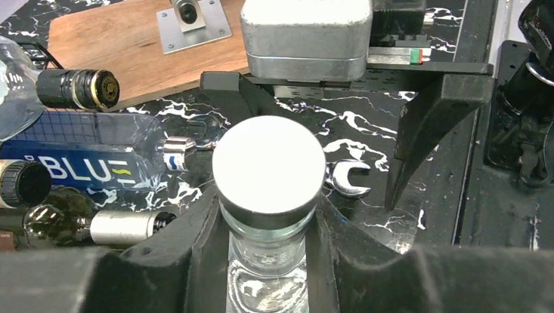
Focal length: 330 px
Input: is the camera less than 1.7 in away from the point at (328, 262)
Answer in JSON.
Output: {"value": false}
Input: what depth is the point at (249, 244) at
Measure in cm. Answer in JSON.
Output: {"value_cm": 11.3}
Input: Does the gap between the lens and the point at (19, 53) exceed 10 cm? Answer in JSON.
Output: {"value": true}
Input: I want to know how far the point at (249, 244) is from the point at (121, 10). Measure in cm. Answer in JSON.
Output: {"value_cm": 53.7}
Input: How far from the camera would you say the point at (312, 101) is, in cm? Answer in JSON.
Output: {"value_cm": 41.1}
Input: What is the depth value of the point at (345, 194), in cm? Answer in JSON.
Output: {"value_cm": 34.2}
